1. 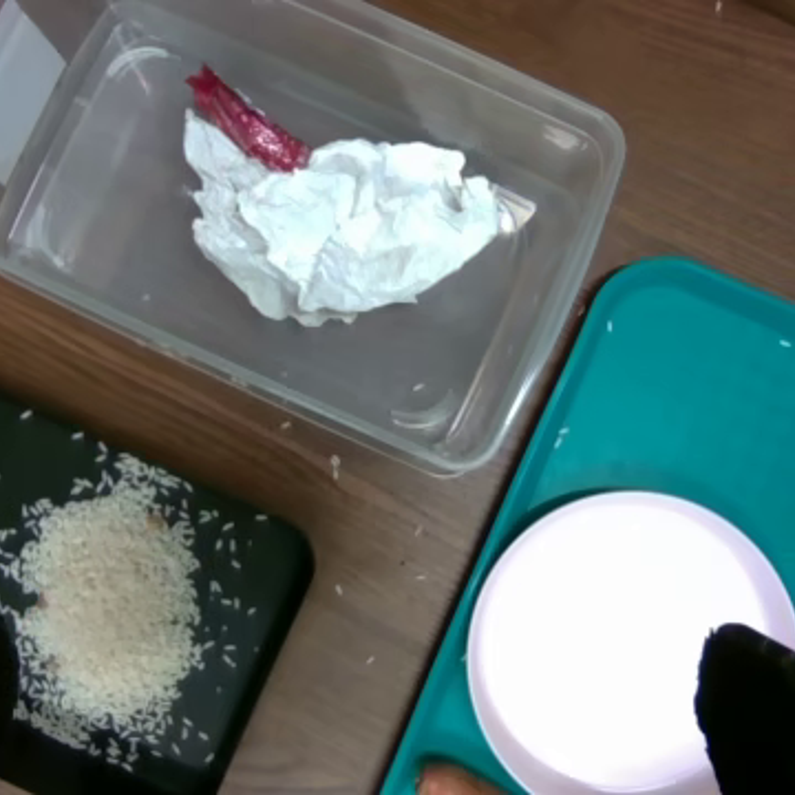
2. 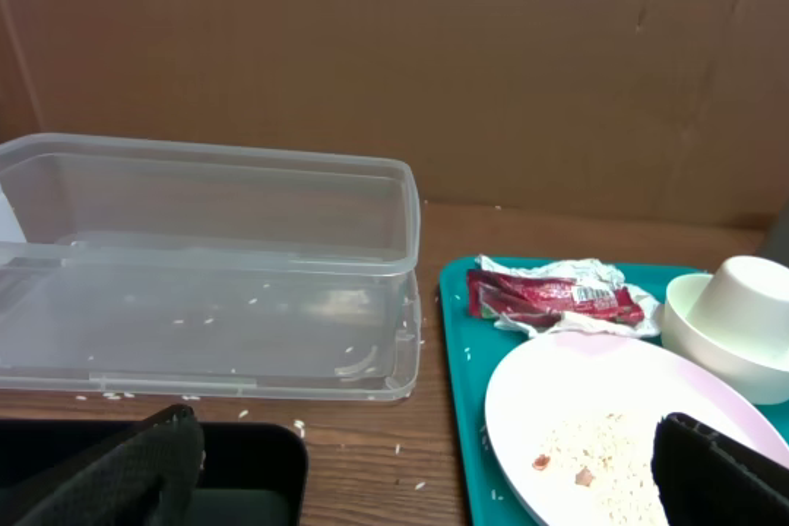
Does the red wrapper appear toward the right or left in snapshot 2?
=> right
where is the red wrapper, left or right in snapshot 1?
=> left
